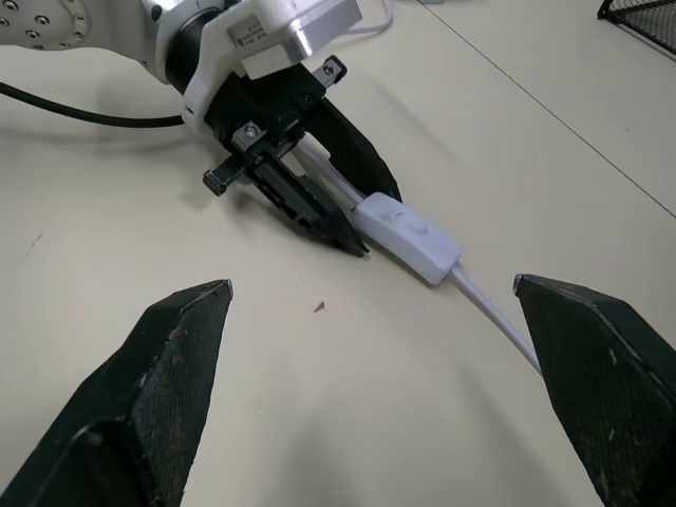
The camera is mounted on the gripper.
[request] Please tell me whether point (x=275, y=260) or point (x=618, y=29) is farther from the camera.
[reply] point (x=618, y=29)
[request] Report the depth value at point (x=223, y=267). A rough figure will do.
[reply] approximately 8 inches
[request] whats closer to the camera point (x=175, y=137) or point (x=209, y=72)
[reply] point (x=209, y=72)
[request] I'd like the distance from the camera to point (x=566, y=150). A rough figure will do.
[reply] approximately 11 inches
